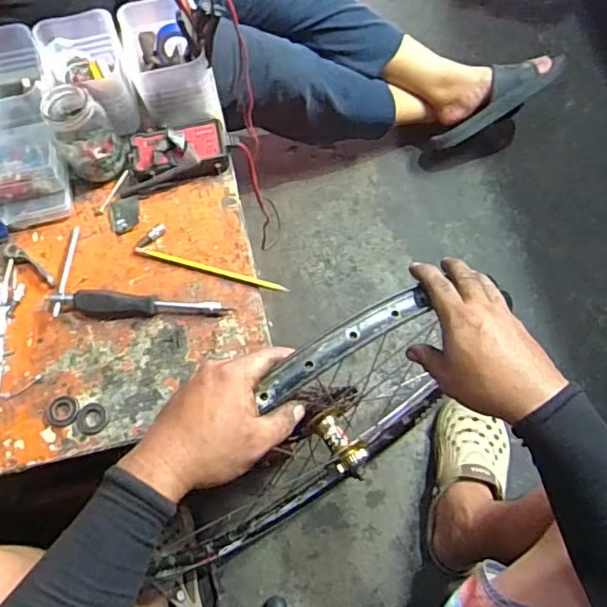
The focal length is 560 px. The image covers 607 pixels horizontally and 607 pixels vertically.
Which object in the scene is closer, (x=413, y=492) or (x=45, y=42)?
(x=45, y=42)

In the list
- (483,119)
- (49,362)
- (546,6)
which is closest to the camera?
(49,362)

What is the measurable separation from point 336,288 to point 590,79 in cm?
79.7

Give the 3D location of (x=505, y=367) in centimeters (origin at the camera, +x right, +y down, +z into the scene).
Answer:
(16.7, 5.3, 46.0)

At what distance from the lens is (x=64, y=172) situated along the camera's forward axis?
2.063ft

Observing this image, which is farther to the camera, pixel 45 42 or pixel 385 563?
pixel 385 563

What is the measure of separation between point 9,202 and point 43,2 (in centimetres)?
32.1

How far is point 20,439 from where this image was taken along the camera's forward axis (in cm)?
55.8

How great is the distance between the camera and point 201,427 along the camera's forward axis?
1.446 feet

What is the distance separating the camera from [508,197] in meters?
1.21

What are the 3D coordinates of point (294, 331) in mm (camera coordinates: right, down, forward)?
(-17, 54, 1090)

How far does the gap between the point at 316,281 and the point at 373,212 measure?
0.20 metres

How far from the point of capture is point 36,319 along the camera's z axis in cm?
60.2

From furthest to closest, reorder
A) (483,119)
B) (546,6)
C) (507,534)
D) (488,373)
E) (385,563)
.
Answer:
(546,6)
(483,119)
(385,563)
(507,534)
(488,373)

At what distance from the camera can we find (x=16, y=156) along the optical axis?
623 mm

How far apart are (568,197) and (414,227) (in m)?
0.35

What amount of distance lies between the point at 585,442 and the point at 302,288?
28.81 inches

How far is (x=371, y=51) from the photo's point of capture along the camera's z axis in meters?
1.05

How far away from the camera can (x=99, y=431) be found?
56.0cm

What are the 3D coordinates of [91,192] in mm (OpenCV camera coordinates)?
(-248, -131, 659)

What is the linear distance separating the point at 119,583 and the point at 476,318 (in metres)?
0.35

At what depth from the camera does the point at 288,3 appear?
3.241 ft

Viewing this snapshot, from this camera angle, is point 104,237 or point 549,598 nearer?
point 549,598
